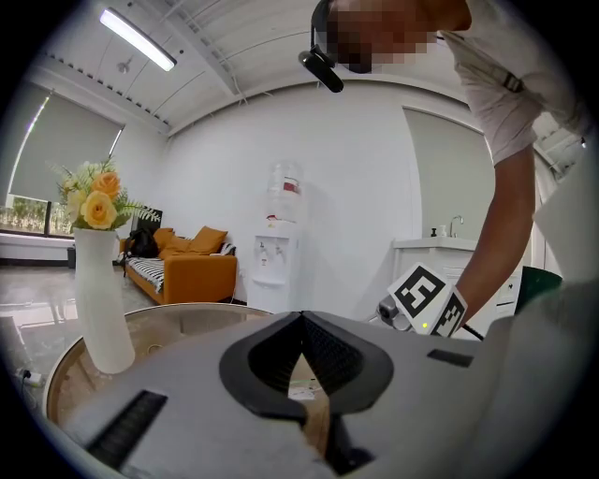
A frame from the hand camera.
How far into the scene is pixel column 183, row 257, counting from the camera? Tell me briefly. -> 82.3 centimetres from the camera.
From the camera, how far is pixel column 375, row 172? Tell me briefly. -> Approximately 111.3 centimetres.
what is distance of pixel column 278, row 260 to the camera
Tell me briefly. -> Close to 92.8 centimetres.
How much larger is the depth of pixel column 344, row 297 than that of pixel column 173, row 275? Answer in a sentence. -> It's 35.7 centimetres deeper.
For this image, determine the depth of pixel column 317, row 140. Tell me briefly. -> Depth: 127.5 centimetres.
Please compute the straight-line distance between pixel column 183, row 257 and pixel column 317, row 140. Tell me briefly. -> About 157.9 centimetres.
